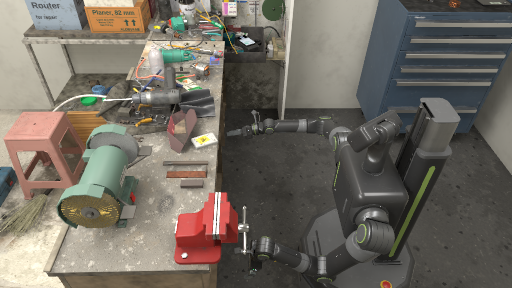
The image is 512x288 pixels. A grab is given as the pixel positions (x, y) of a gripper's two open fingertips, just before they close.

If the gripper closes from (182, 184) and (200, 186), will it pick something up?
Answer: No

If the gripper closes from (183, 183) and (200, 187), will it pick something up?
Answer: No

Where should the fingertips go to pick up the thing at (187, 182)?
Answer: [[178, 185], [205, 185]]

